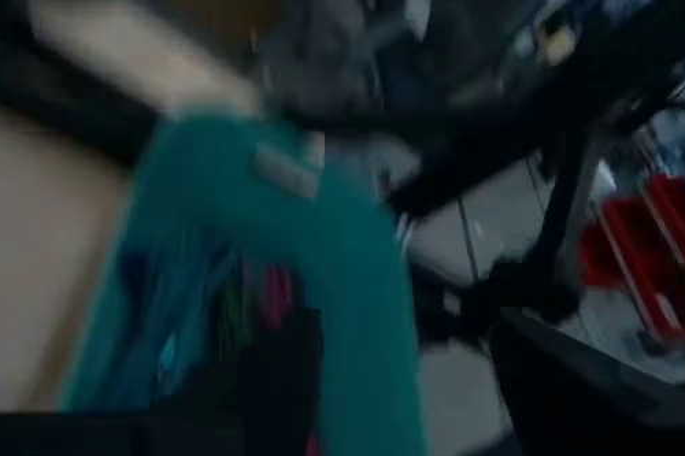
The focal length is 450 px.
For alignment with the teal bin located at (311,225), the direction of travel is left.
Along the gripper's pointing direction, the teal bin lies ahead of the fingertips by 238 mm.
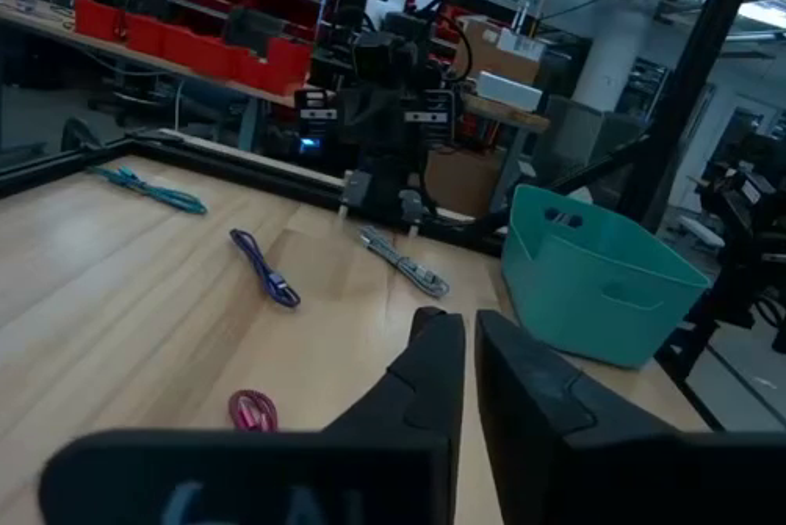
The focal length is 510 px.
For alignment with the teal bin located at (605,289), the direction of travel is right.
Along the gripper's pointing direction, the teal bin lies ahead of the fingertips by 367 mm.
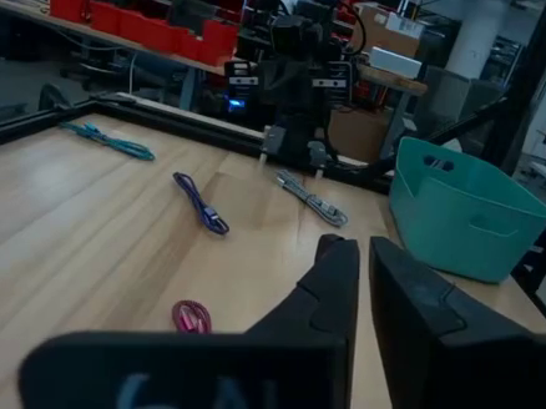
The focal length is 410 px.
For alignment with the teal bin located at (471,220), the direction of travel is right.
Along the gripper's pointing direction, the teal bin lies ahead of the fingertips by 367 mm.
